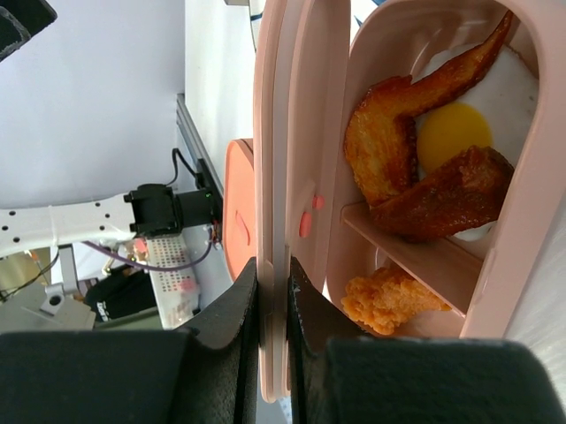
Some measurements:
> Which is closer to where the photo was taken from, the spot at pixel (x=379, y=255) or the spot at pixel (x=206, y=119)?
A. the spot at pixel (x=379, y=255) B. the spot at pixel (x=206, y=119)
A
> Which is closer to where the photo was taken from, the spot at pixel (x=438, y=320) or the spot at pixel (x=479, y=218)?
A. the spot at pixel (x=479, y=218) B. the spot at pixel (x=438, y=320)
A
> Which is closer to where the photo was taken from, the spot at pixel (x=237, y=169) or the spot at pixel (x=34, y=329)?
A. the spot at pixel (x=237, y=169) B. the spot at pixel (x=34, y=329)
A
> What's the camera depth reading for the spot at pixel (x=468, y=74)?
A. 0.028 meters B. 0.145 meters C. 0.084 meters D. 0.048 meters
B
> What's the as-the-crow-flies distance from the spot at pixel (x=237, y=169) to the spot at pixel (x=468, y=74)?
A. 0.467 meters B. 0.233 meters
B
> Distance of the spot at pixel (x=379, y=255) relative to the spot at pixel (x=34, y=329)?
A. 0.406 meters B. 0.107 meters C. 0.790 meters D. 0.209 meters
C
